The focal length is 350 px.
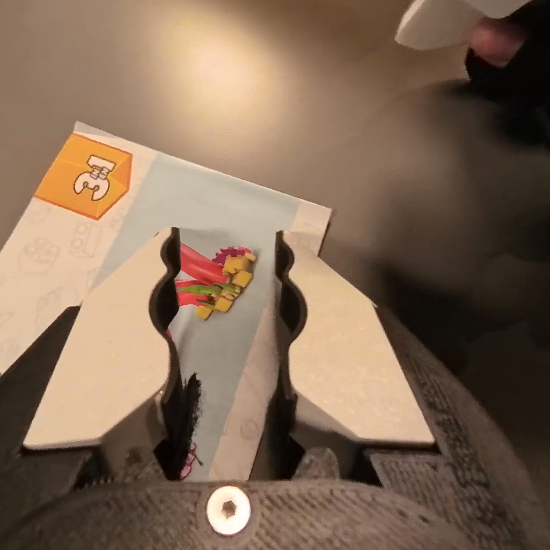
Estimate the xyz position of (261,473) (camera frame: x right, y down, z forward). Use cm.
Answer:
(-0.6, 7.3, 13.1)

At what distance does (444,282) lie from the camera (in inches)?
6.57

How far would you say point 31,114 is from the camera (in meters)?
0.153

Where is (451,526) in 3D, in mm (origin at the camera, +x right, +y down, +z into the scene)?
(25, 37, 56)

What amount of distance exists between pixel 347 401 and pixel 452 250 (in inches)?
4.91

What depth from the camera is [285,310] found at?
113mm

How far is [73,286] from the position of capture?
0.135 metres

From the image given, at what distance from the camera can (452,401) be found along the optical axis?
0.075 metres

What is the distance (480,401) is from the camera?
15.4 cm

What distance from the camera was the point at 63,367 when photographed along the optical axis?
0.071 meters

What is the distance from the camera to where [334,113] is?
0.599ft

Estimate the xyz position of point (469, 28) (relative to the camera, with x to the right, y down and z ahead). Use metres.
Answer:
(0.064, -0.084, 0.127)

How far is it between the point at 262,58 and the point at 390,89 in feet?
0.228

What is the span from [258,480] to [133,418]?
8.4 centimetres

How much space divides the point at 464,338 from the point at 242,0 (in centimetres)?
20.9

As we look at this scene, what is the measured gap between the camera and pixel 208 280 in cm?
14.7
